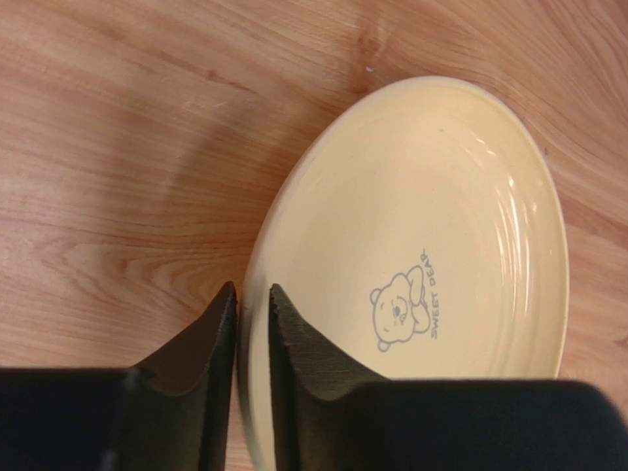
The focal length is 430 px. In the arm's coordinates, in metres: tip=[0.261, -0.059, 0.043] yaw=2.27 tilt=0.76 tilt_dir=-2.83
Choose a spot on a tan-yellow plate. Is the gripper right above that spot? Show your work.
Tan-yellow plate: pixel (409, 247)
Where the gripper would land: (252, 293)
Offset right in the image ~ 0.091 m
Offset up in the image ~ 0.006 m
Image right, in the arm's axes = (cos(yaw), sin(yaw)) = (cos(2.27), sin(2.27)) = (-0.644, 0.765)
Image up, in the arm's axes = (-sin(yaw), cos(yaw)) = (-0.765, -0.644)
Move = offset right * image right + offset up * image up = 0.091 * (-0.644, 0.765) + 0.006 * (-0.765, -0.644) = (-0.063, 0.066) m
Goal = tip + move = (0.261, -0.059) + (-0.063, 0.066) = (0.198, 0.007) m
Distance to move = sqrt((-0.063)**2 + 0.066**2) = 0.091 m
Lined up (within 0.02 m)? 0.091 >= 0.02, so no
